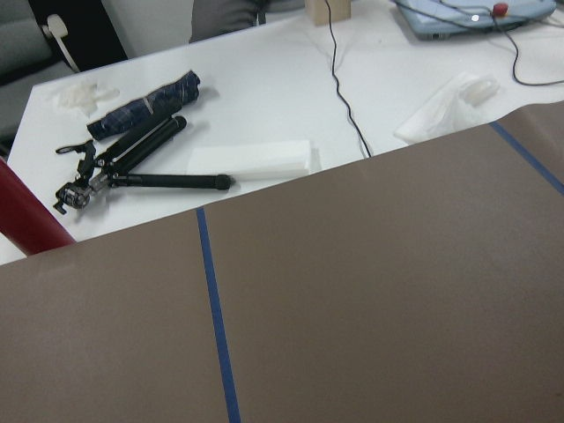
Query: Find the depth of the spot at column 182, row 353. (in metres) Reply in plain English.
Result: The camera is separated from the spot at column 182, row 353 by 0.398 m.
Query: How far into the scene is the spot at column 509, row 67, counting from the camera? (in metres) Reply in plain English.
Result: The camera sees the spot at column 509, row 67 at a depth of 0.781 m.
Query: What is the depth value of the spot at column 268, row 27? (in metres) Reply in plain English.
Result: From the lens, the spot at column 268, row 27 is about 1.050 m away.
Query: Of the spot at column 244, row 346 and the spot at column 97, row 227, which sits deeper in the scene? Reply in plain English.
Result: Of the spot at column 244, row 346 and the spot at column 97, row 227, the one sitting further away is the spot at column 97, row 227.
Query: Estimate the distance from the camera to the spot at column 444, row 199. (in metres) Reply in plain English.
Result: Along the camera's viewing axis, the spot at column 444, row 199 is 0.471 m out.
